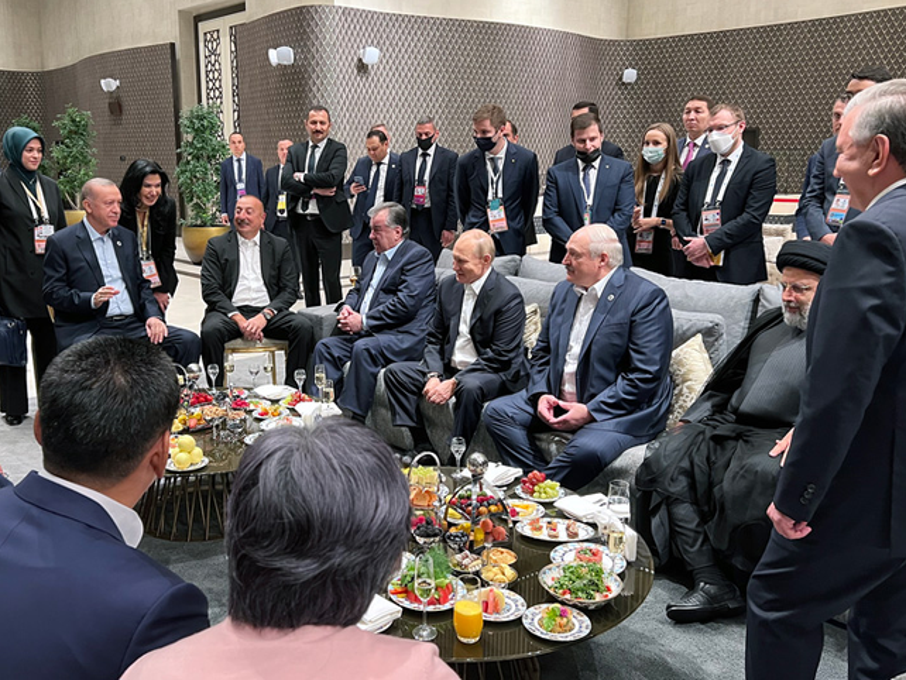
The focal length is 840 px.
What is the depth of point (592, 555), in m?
2.524
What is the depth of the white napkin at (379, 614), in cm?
219.9
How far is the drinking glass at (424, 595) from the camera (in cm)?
221.8
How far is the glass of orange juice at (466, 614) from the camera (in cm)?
215.2
